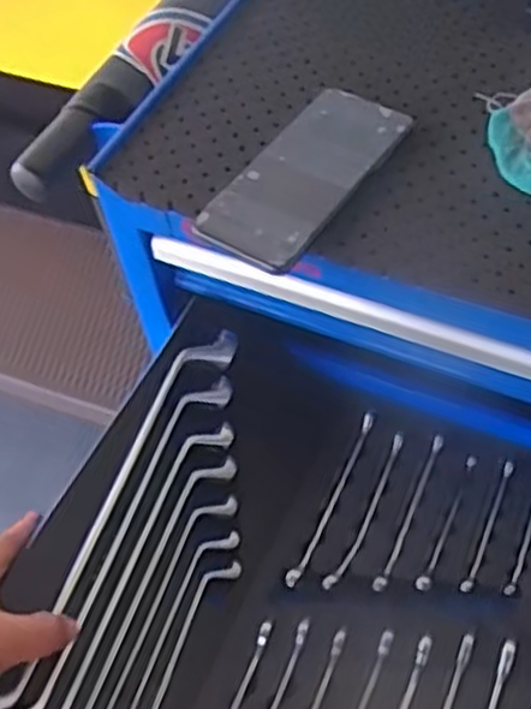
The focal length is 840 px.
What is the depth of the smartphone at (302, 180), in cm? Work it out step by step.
Opposite edges: (368, 99), (233, 253)
Actual size parallel to the image plane ≈ 13.8 cm
Size in pixels = √((368 - 233)² + (253 - 99)²) = 205 px
Depth = focal length × actual size / size in pixels = 840 × 13.8 / 205 = 56.5 cm
